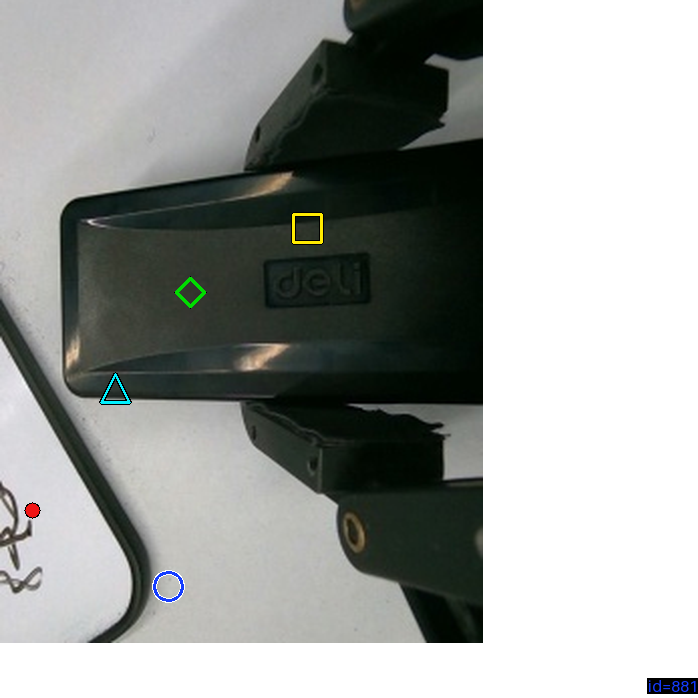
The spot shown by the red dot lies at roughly 13.7 cm from the camera.
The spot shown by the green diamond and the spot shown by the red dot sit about 10.1 cm from each other.
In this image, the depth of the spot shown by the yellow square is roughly 8.0 cm.
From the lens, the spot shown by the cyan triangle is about 9.1 cm away.
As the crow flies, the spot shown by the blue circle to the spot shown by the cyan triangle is 7.3 cm.
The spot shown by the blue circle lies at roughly 12.6 cm from the camera.
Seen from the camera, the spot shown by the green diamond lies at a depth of 8.5 cm.
